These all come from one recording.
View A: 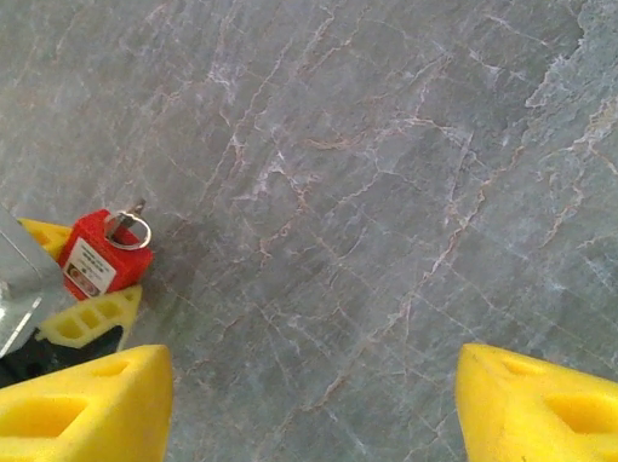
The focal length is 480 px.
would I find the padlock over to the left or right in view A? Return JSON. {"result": "left"}
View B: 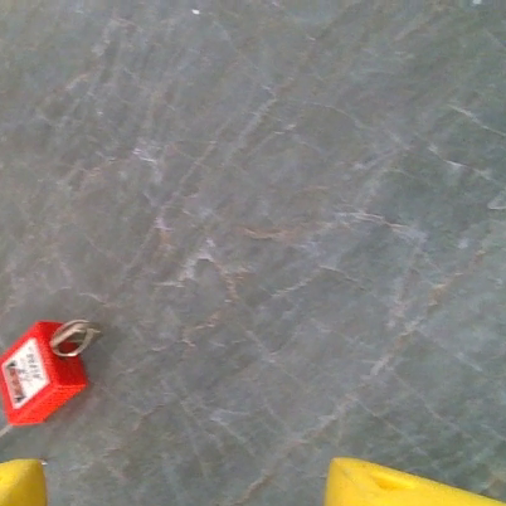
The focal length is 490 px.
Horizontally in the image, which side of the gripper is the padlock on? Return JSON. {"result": "left"}
